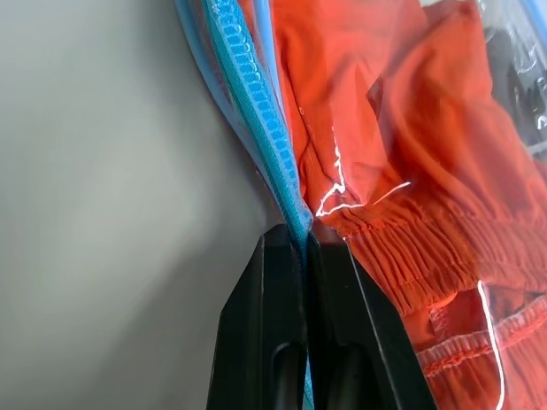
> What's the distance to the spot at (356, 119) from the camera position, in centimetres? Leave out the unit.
11.9
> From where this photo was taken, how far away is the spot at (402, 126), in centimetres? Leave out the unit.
13.4
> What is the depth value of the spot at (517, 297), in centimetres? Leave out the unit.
11.7
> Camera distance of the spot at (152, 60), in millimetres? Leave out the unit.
102
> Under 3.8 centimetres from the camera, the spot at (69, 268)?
no
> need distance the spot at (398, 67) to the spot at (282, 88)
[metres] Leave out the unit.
0.063
